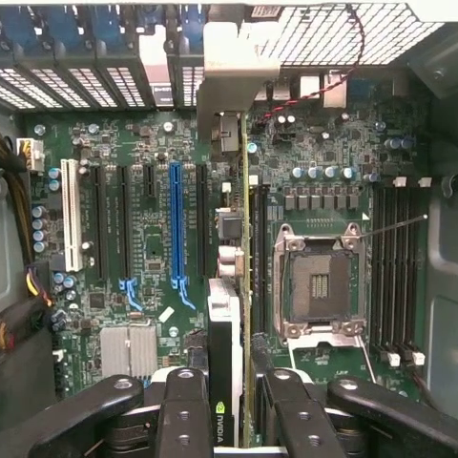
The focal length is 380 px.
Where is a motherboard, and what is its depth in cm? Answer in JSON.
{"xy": [138, 215], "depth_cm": 30.1}
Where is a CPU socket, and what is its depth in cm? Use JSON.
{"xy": [318, 269], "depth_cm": 30.7}
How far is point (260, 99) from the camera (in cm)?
28.1
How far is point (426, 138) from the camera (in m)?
0.30
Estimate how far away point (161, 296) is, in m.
0.31
